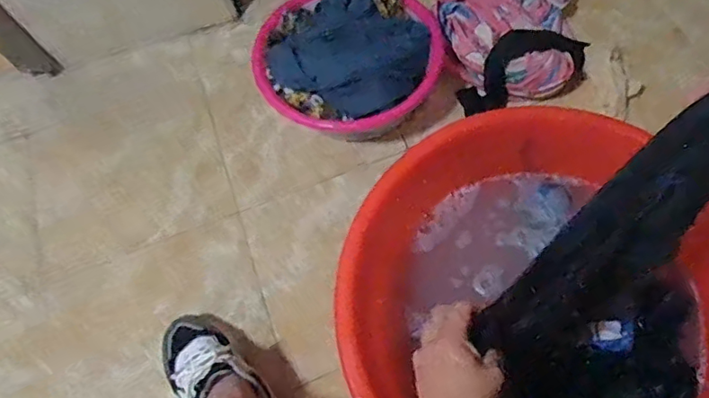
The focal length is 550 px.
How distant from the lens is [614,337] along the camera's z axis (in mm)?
700

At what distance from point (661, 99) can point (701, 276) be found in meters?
0.41

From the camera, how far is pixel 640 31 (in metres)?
1.00

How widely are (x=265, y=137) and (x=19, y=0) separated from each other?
1.439ft

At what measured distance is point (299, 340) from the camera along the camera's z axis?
831 mm

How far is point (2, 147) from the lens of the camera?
105.9 cm

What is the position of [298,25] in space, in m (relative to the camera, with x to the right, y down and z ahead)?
(-0.085, -0.292, 0.945)

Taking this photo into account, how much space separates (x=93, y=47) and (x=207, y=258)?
0.47 m

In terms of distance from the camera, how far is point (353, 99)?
2.990 feet

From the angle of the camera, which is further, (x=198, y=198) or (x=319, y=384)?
(x=198, y=198)

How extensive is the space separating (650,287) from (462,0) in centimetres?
56.7

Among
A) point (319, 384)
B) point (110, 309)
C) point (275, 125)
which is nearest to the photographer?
point (319, 384)

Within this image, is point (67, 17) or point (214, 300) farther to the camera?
point (67, 17)

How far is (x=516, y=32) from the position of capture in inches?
36.87

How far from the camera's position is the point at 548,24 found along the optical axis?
3.224 feet

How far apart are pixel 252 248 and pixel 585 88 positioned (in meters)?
0.62

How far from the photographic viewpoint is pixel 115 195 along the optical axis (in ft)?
3.20

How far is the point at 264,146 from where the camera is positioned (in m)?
0.97

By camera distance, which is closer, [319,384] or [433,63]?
[319,384]

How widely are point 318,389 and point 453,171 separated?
0.36m

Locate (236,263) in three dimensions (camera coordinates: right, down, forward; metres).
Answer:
(-0.168, 0.096, 0.886)

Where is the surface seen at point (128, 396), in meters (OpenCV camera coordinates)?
(-0.296, 0.268, 0.830)

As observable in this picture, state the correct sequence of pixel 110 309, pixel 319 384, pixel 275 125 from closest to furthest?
pixel 319 384, pixel 110 309, pixel 275 125
